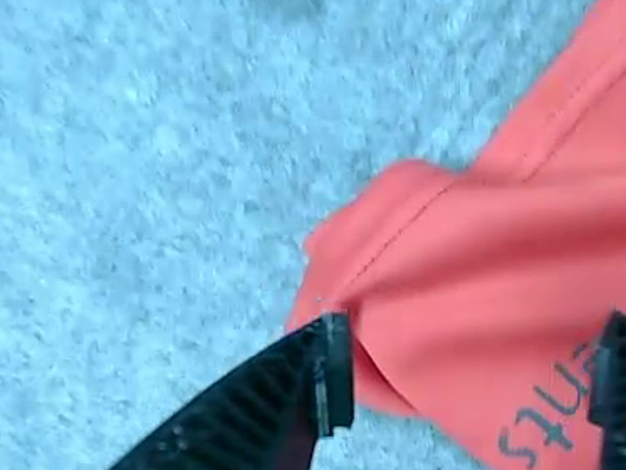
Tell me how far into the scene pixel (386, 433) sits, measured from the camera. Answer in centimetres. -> Roughly 22.9cm from the viewpoint.
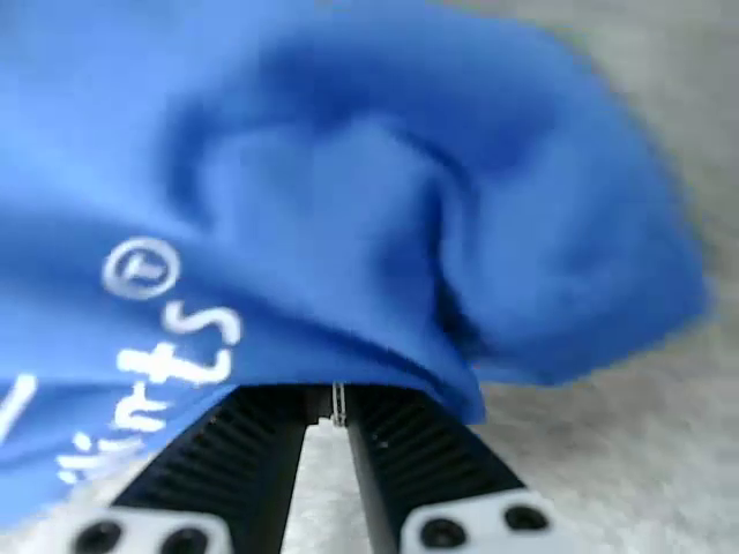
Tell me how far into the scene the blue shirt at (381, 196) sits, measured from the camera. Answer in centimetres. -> Roughly 11.6cm from the viewpoint.
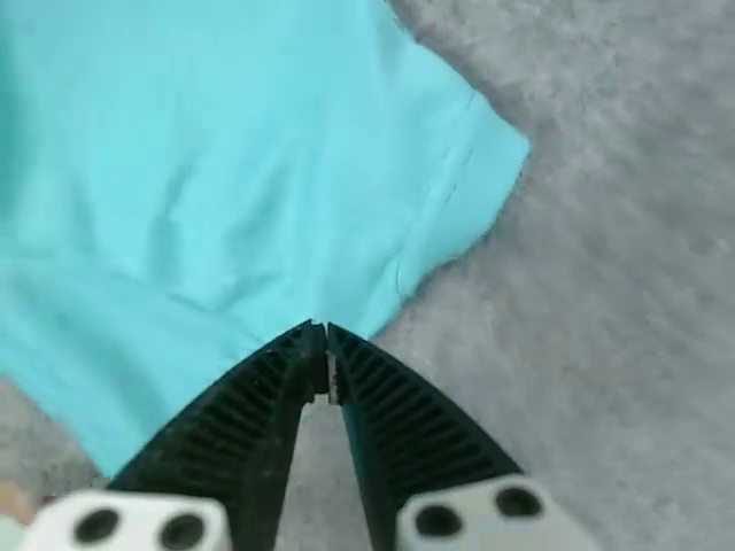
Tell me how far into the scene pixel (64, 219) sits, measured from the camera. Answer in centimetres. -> Roughly 19.1cm from the viewpoint.
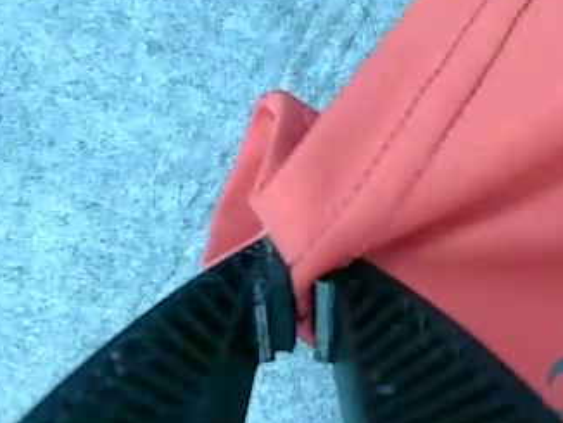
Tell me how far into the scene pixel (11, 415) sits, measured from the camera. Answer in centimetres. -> Roughly 23.7cm from the viewpoint.
